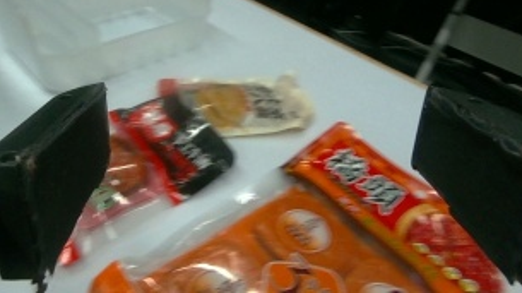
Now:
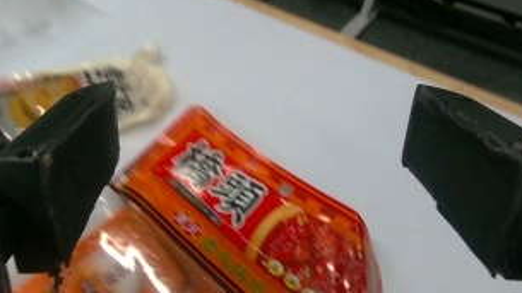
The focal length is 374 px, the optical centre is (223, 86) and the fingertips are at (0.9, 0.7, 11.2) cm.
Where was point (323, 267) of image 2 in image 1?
[460, 253]
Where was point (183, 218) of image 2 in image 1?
[345, 200]
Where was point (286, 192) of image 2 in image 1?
[421, 196]
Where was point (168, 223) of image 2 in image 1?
[335, 201]
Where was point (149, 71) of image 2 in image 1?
[291, 91]
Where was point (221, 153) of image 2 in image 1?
[365, 160]
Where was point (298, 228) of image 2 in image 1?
[434, 223]
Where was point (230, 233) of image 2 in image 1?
[379, 217]
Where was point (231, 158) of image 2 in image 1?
[373, 165]
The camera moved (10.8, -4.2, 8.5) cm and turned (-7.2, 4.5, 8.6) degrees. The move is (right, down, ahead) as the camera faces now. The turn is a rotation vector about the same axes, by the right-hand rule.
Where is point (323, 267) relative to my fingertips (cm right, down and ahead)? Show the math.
Same point in image 1: (460, 253)
Lens distortion: small
Without the rotation = (460, 253) rotated by (7.2, -4.5, -8.6) degrees = (429, 162)
Disparity in x = 429 − 323 = 106 px
Pixels from centre = 429 − 223 = 206 px
Depth = (focal length × move right − pixels from centre × move ahead) ÷ disparity = (374 × 10.8 − 206 × 8.5) ÷ 106 = (4039.2 − 1751) ÷ 106 = 2288.2 ÷ 106 = 21.6 cm
Right of the camera = (x − centre x) × depth ÷ focal length = (323 − 223) × 21.6 ÷ 374 = 5.8 cm
Down from the camera = (y − centre y) × depth ÷ focal length = (267 − 86) × 21.6 ÷ 374 = 10.5 cm
Offset = (right, down, depth) − fingertips = (5.8, 10.5, 21.6) − (0.9, 0.7, 11.2) = (4.9, 9.8, 10.4) cm
Would closing now pinch that exact spot? no
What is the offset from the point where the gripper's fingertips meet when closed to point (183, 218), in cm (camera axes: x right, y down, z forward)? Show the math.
Same point in image 1: (345, 200)
Lens distortion: small
Without the rotation = (345, 200) rotated by (7.2, -4.5, -8.6) degrees = (322, 132)
Disparity in x = 322 − 183 = 139 px
Pixels from centre = 322 − 223 = 99 px
Depth = (focal length × move right − pixels from centre × move ahead) ÷ disparity = (374 × 10.8 − 99 × 8.5) ÷ 139 = (4039.2 − 841.5) ÷ 139 = 3197.7 ÷ 139 = 23.0 cm
Right of the camera = (x − centre x) × depth ÷ focal length = (183 − 223) × 23.0 ÷ 374 = -2.5 cm
Down from the camera = (y − centre y) × depth ÷ focal length = (218 − 86) × 23.0 ÷ 374 = 8.1 cm
Offset = (right, down, depth) − fingertips = (-2.5, 8.1, 23.0) − (0.9, 0.7, 11.2) = (-3.4, 7.4, 11.8) cm
Would closing now pinch that exact spot? no
